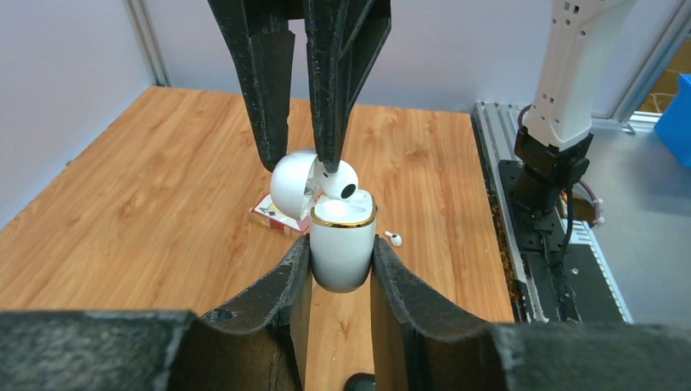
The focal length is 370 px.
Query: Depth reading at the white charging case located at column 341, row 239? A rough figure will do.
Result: 117mm
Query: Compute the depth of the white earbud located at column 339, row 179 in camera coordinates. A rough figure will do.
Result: 127mm
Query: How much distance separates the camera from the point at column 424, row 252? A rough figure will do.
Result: 511mm
